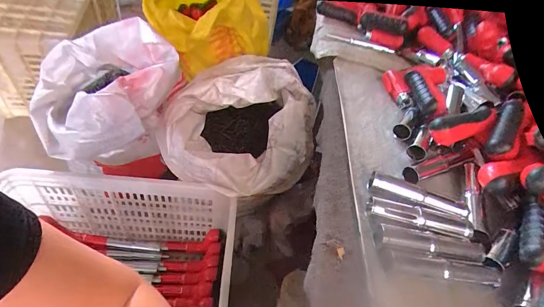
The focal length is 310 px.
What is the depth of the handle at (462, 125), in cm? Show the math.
Endpoints: (432, 136), (495, 110)
Physical size ≈ 10.6 cm
Size in pixels = √((495 - 432)² + (136 - 110)²) = 68 px
Distance = focal length × physical size / size in pixels = 310 × 10.6 / 68 = 48.3 cm
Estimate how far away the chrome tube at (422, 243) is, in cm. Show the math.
Endpoints: (374, 234), (484, 251)
Physical size ≈ 13.0 cm
Size in pixels = √((484 - 374)² + (251 - 234)²) = 111 px
Distance = focal length × physical size / size in pixels = 310 × 13.0 / 111 = 36.3 cm
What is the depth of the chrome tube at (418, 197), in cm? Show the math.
Endpoints: (369, 181), (469, 212)
Physical size ≈ 13.8 cm
Size in pixels = √((469 - 369)² + (212 - 181)²) = 105 px
Distance = focal length × physical size / size in pixels = 310 × 13.8 / 105 = 40.7 cm
